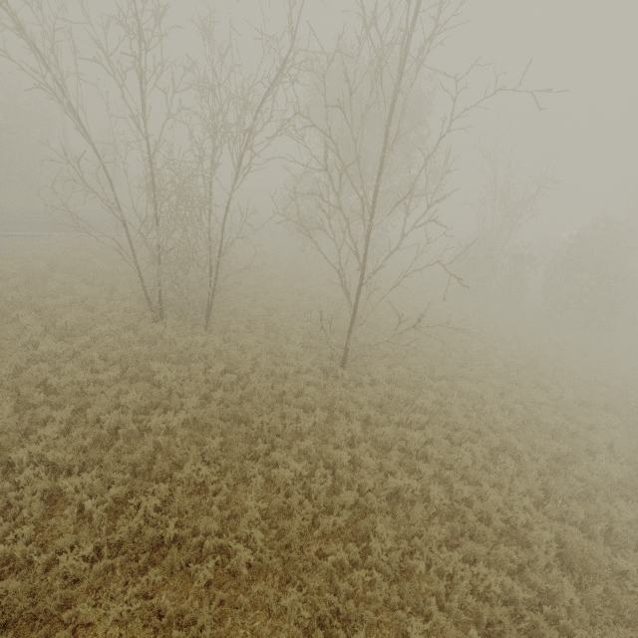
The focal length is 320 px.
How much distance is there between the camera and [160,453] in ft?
26.2

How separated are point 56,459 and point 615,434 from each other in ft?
57.1

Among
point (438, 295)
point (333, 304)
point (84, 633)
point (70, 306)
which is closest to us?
point (84, 633)

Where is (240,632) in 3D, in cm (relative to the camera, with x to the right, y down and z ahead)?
(-131, 523, 532)

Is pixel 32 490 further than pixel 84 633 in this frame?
Yes

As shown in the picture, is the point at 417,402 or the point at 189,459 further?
the point at 417,402

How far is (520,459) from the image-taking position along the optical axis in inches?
394

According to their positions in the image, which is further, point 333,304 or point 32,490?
point 333,304

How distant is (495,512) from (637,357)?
59.5 feet

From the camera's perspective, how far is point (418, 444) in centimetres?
919

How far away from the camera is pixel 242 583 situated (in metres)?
5.92

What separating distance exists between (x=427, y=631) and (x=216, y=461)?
5.33 m

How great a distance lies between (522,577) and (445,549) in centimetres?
180

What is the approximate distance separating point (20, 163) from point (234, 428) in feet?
103

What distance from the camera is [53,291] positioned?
1362 centimetres

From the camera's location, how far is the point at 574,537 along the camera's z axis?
23.8 ft

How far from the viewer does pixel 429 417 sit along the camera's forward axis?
422 inches

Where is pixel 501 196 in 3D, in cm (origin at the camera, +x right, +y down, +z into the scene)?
(1244, -830, 2169)

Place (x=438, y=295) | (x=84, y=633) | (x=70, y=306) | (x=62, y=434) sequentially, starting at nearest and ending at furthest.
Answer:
(x=84, y=633)
(x=62, y=434)
(x=70, y=306)
(x=438, y=295)

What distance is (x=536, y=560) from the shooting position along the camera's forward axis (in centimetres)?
723

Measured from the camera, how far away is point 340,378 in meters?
11.7

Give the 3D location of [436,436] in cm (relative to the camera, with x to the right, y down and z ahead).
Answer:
(371, 371, 1010)

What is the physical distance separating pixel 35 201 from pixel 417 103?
28906 mm
